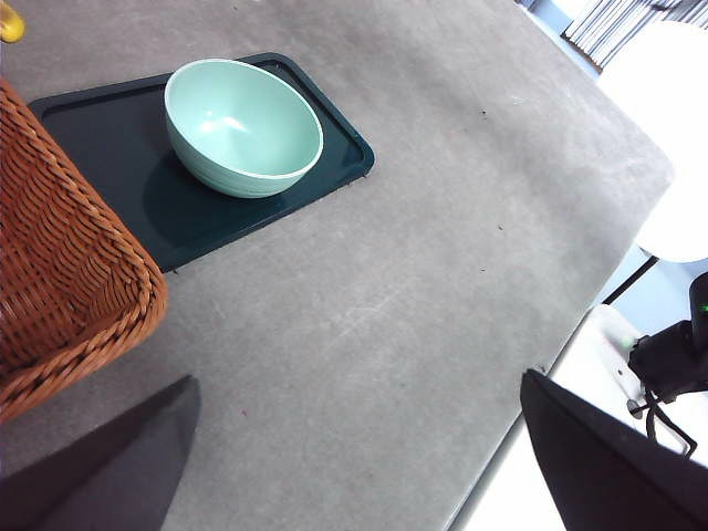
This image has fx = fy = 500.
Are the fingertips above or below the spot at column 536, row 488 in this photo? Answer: above
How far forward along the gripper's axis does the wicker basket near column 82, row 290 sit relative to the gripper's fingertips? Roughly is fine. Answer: 169mm
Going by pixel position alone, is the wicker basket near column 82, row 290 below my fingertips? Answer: no
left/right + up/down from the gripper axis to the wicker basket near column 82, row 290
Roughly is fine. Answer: 166mm left, then 47mm down
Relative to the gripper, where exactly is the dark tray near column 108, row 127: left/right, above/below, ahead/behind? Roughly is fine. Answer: 197mm left, then 34mm up, then 299mm forward
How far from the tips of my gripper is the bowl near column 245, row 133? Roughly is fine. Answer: 372mm
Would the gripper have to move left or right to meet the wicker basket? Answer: left
